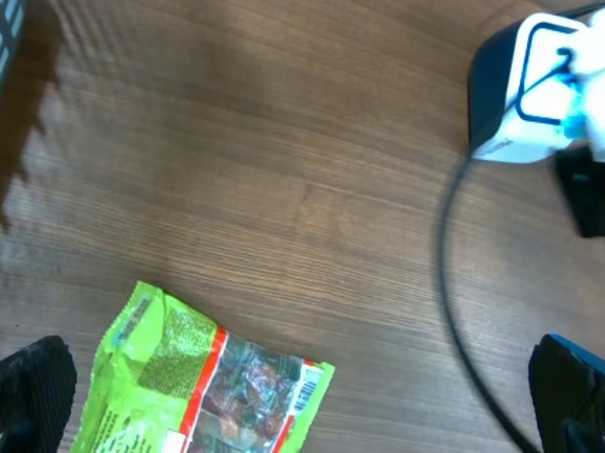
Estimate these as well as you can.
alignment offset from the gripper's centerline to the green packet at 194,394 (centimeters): 8 left, then 19 down
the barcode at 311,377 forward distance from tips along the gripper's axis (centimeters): 19
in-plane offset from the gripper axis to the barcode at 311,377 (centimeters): 1 right, then 21 down
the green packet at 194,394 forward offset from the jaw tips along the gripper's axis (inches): 6
